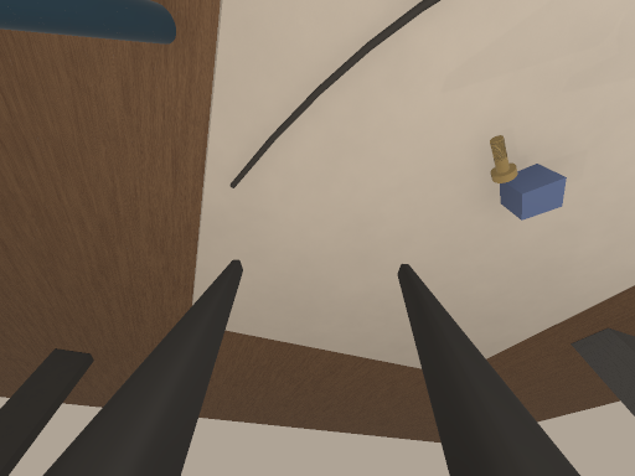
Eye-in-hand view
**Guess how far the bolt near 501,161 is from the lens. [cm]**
about 20.1 centimeters

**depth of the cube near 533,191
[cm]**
about 19.9 centimeters

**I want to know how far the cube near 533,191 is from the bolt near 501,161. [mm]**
about 38 millimeters

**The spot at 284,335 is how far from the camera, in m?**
about 0.424 meters

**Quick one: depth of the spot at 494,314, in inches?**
about 14.8 inches

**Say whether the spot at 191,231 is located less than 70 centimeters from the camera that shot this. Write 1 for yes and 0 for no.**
0

